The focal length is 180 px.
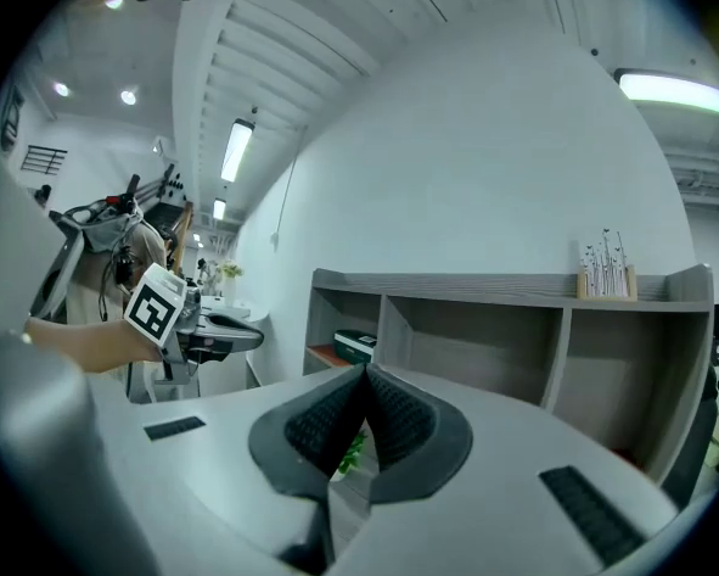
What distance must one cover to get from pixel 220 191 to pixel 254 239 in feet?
6.539

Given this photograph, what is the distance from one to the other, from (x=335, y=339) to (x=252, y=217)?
10.266 ft

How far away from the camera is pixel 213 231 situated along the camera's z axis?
13.988ft

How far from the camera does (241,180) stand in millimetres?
2580

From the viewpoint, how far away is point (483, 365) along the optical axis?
0.331 metres

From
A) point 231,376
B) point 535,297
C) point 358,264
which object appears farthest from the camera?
point 231,376

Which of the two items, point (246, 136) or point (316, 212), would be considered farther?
point (246, 136)

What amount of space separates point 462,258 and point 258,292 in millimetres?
1822

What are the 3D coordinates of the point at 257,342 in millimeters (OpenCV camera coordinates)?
(-142, 77, 235)

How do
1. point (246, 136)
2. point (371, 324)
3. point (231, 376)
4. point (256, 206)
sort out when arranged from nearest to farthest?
point (371, 324) → point (231, 376) → point (246, 136) → point (256, 206)

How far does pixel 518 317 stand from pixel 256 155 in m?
3.043

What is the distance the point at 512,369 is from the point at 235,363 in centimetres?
128.6

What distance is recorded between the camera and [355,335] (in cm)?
53.6

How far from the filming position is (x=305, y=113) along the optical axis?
134.9 centimetres

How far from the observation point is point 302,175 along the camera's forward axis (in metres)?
1.257

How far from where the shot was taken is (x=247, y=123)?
3.778 feet

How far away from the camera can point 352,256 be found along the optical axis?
2.314 feet

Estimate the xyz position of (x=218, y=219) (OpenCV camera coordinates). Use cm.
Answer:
(-358.0, -166.1, 383.7)

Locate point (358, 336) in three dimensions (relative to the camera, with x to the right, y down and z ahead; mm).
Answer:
(-4, 140, 522)

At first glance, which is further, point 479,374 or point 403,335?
point 403,335

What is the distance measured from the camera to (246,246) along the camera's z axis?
9.014 feet

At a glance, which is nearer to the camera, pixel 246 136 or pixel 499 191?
pixel 499 191

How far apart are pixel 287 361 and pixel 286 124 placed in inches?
88.53
